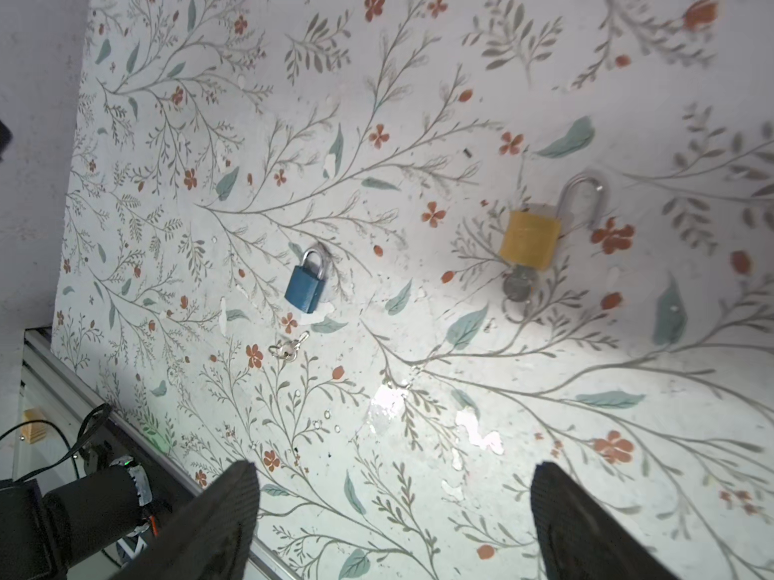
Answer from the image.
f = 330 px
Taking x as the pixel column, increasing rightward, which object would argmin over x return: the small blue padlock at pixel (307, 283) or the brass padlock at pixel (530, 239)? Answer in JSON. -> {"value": "the small blue padlock"}
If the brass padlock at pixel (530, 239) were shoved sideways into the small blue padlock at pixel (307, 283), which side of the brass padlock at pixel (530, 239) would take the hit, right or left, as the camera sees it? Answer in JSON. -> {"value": "left"}
